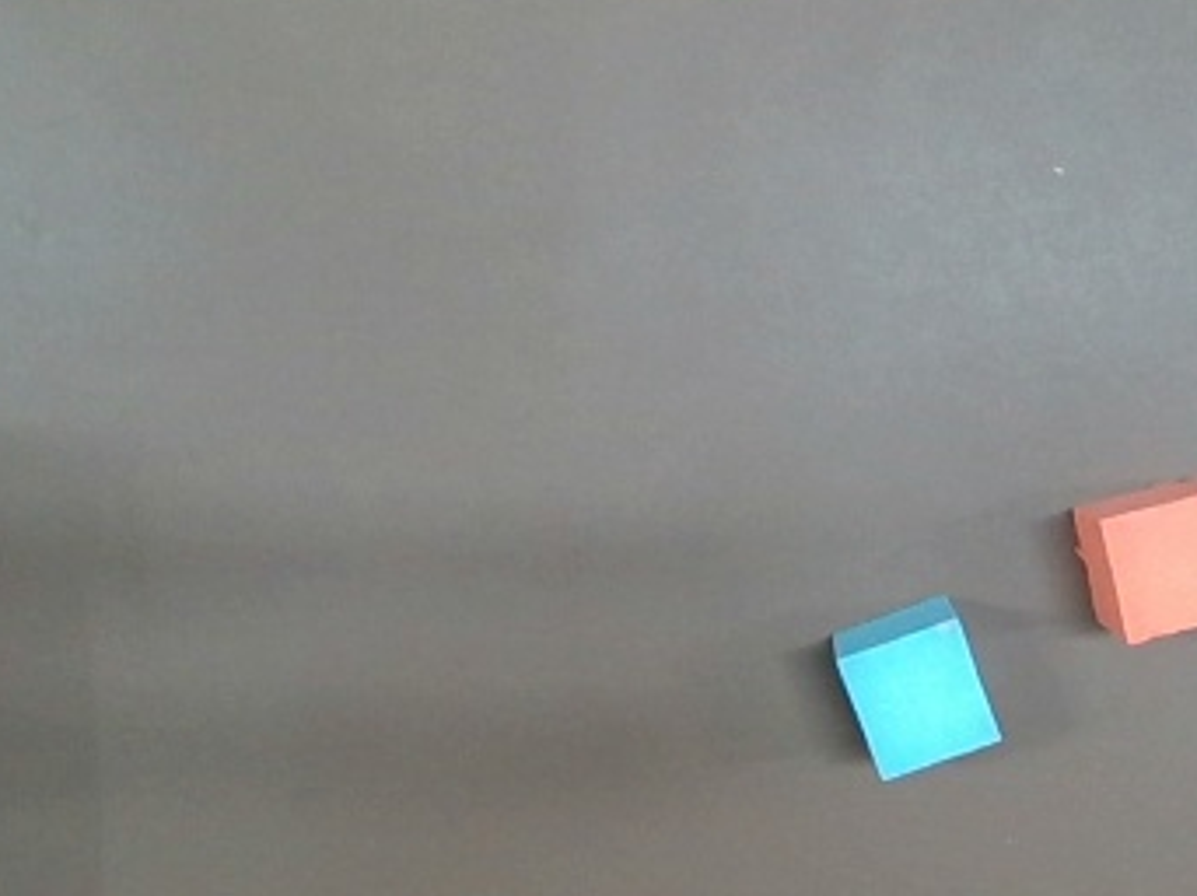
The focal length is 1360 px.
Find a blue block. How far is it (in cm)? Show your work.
Position in the image: (908, 666)
Edge pixels: (890, 617), (941, 762)
Apparent span = √((941 - 890)² + (762 - 617)²) = 154 px
Actual span ≈ 7.0 cm
Distance from the camera = focal length × actual span / apparent span = 1360 × 7.0 / 154 = 61.8 cm
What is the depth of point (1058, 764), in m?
0.68
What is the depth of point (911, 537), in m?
0.66
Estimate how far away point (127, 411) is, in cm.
64.8
